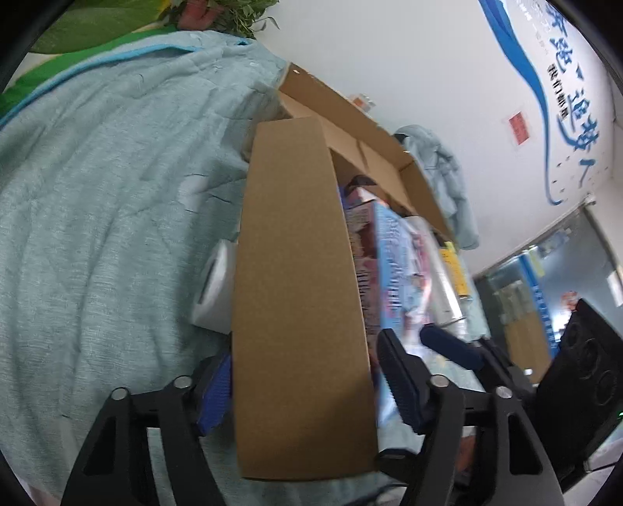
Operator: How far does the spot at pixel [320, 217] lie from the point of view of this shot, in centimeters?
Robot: 13.8 centimetres.
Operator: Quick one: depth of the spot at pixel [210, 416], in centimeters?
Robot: 6.6 centimetres.
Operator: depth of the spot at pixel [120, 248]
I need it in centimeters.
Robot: 13.1 centimetres.
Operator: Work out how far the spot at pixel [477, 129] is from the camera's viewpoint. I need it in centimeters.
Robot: 101.9 centimetres.
